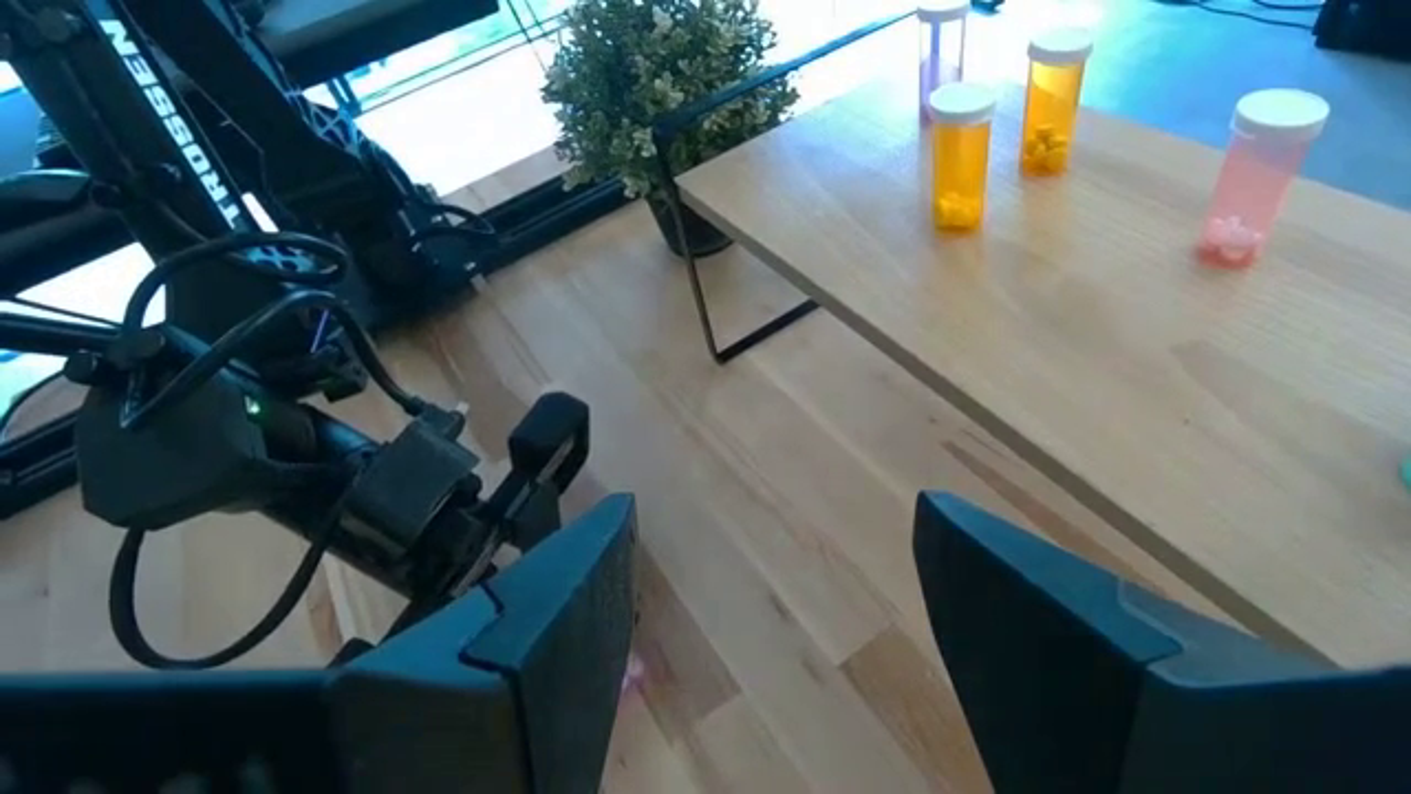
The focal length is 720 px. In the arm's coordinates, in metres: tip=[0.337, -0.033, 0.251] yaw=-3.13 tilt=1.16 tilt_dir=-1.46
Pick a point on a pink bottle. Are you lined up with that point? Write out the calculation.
Pink bottle: at (1282, 113)
Where the gripper would land if lowered vertically: (853, 772)
Offset right in the image ≈ 0.174 m
Offset up in the image ≈ 0.178 m
Image right, in the arm's axes = (cos(yaw), sin(yaw)) = (cos(-3.13), sin(-3.13)) = (-1.000, -0.012)
Image up, in the arm's axes = (-sin(yaw), cos(yaw)) = (0.012, -1.000)
Move = offset right * image right + offset up * image up = 0.174 * (-1.000, -0.012) + 0.178 * (0.012, -1.000) = (-0.172, -0.180) m
Target = tip + move = (0.337, -0.033) + (-0.172, -0.180) = (0.165, -0.213) m
Length of the move = sqrt((-0.172)^2 + (-0.180)^2) = 0.249 m
Lined up (within 0.02 m)? 0.249 >= 0.02, so no
